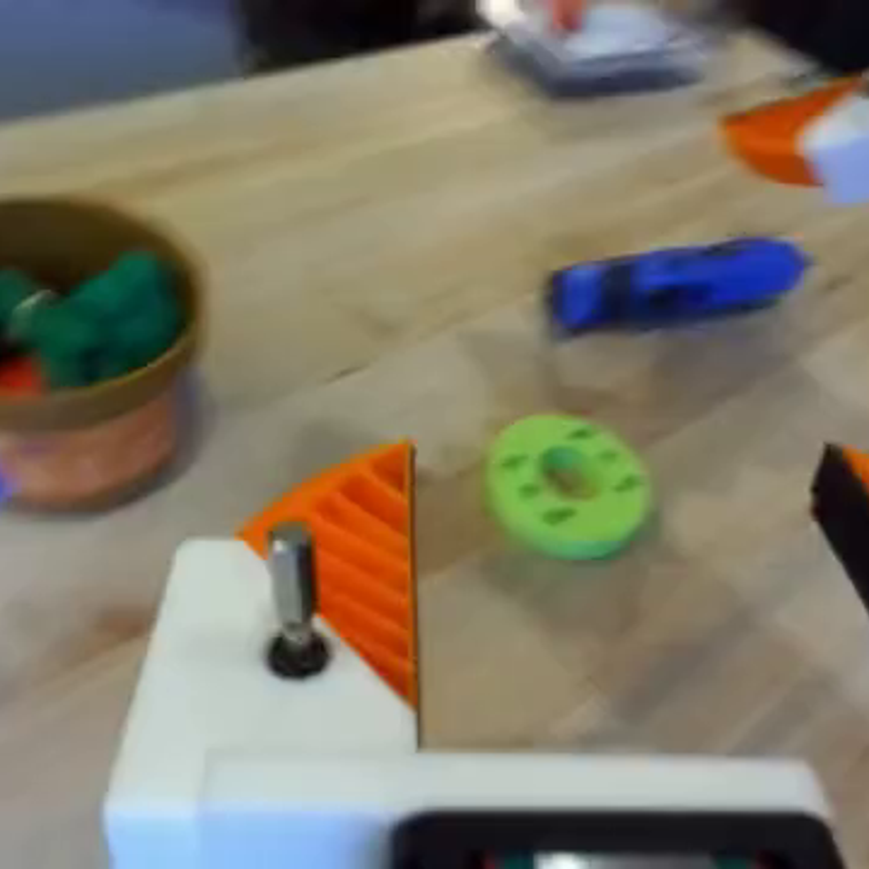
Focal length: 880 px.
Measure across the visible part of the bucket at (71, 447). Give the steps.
Actual size ≈ 14.8 cm
Opposite edges: (32, 199), (32, 508)
Size in pixels = 508 - 199 = 309 px
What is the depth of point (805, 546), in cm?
49.9
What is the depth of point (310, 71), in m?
0.754
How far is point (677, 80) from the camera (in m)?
0.864
